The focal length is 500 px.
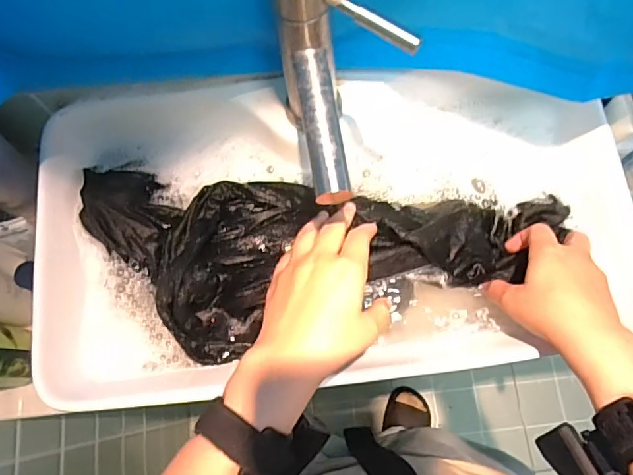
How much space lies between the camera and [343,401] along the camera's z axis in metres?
1.22

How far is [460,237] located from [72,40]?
379 millimetres

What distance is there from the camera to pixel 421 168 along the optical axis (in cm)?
51.7

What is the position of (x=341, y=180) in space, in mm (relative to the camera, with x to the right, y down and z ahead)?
(17, -39, 344)

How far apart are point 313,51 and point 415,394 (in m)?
1.02

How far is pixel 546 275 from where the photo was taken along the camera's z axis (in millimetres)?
399

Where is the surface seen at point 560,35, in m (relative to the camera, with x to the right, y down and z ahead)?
(0.179, -0.149, 0.372)

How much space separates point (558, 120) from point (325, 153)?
0.30 m

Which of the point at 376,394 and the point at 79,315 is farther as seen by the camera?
the point at 376,394

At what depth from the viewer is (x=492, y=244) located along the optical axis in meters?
0.49

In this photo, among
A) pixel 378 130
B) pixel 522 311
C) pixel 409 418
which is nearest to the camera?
pixel 522 311

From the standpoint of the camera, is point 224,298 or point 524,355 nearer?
point 524,355

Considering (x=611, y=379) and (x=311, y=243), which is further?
(x=311, y=243)

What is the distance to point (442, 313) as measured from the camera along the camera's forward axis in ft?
1.61

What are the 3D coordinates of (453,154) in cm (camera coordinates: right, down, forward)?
(14.0, -8.5, 51.8)

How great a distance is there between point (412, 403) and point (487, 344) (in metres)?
0.81

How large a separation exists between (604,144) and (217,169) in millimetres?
376

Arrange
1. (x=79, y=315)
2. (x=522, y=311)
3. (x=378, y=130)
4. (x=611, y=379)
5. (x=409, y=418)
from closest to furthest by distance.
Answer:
(x=611, y=379) < (x=522, y=311) < (x=79, y=315) < (x=378, y=130) < (x=409, y=418)

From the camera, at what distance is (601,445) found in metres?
0.34

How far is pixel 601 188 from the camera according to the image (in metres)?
0.47

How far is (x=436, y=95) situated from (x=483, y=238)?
16.1 centimetres

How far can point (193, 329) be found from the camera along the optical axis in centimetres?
46.3

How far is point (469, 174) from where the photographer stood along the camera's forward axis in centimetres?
51.3
